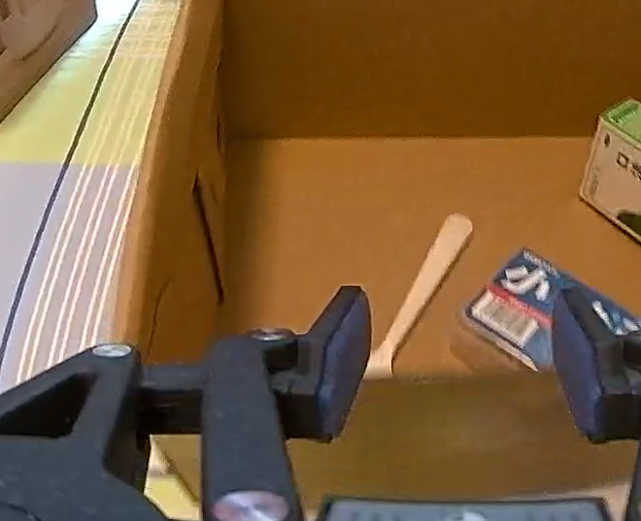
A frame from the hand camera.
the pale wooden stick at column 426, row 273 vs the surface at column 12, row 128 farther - The surface at column 12, row 128.
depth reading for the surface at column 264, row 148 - 400 millimeters.
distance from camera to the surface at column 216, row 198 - 327 millimeters.
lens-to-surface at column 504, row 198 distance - 380 millimeters.
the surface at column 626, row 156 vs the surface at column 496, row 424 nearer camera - The surface at column 496, row 424.
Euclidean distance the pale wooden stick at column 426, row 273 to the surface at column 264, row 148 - 118 millimeters.
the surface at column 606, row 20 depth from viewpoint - 333 millimeters.
